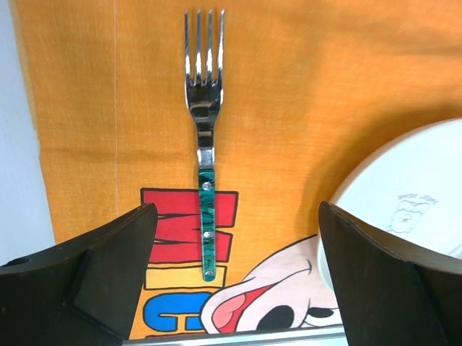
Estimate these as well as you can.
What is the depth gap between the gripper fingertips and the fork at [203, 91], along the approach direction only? 2.9 inches
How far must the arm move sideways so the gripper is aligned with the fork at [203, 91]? left 0.9 inches
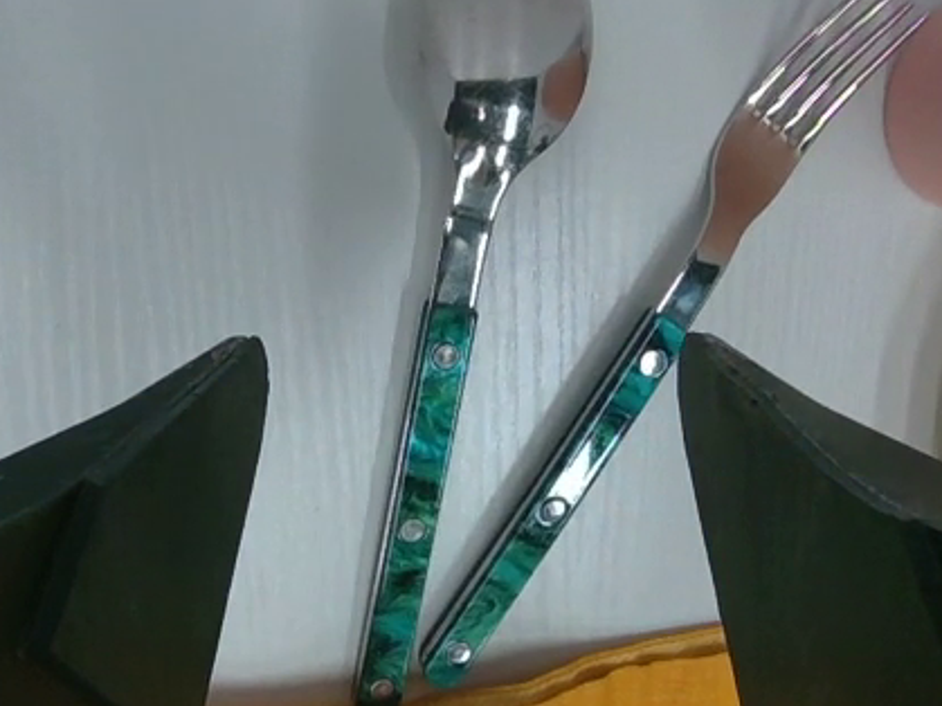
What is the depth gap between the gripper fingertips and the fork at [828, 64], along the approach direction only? 4.2 inches
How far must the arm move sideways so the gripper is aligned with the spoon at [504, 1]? right 0.3 inches
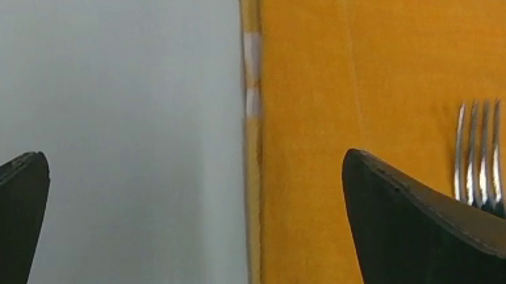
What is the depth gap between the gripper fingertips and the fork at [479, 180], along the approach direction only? 1.5 inches
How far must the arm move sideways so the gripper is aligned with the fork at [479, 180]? right 5.0 inches
